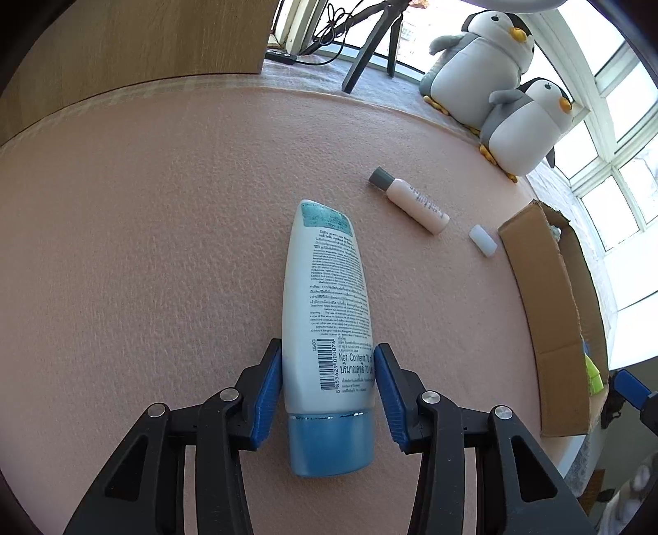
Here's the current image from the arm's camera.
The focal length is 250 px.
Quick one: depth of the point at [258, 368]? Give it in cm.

Roughly 9.4 cm.

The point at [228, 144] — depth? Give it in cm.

Roughly 16.7 cm.

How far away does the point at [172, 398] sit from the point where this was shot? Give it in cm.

Roughly 9.8 cm.

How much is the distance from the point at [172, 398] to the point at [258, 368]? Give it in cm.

Roughly 5.5 cm.

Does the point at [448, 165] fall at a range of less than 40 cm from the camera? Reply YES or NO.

YES.

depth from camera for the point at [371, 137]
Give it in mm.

Roughly 228 mm.

